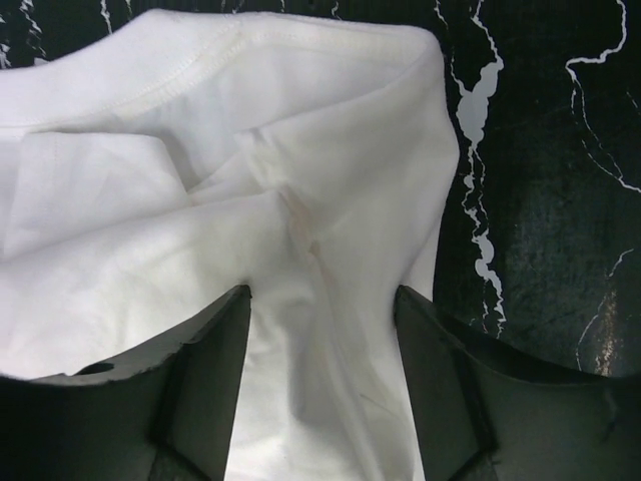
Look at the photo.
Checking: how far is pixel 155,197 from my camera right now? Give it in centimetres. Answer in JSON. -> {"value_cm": 15.1}
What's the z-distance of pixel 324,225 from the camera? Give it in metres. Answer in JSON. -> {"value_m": 0.137}
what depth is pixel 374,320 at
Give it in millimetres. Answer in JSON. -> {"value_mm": 141}
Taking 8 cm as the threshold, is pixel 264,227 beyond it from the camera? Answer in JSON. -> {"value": true}
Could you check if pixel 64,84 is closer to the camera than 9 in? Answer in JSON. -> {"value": true}
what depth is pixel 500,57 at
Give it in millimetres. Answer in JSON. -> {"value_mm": 135}
